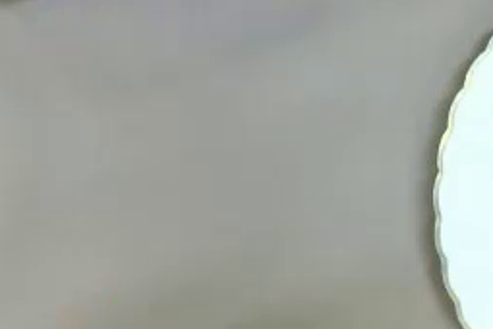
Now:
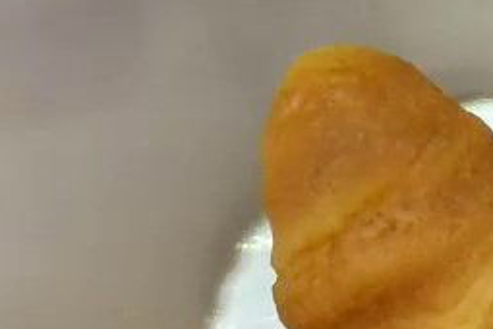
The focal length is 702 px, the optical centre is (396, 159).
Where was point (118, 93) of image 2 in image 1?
[326, 21]
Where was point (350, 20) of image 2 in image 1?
out of view
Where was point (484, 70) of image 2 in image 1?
out of view
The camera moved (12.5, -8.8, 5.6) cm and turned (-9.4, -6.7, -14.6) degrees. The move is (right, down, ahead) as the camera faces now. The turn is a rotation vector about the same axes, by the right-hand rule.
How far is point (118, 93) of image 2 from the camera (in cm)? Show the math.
Same point in image 1: (326, 21)
Lens distortion: too large to triangulate
Depth ≈ 23.6 cm
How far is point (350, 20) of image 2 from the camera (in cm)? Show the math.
Same point in image 1: out of view, so can't triangulate
Depth ≈ 23.9 cm
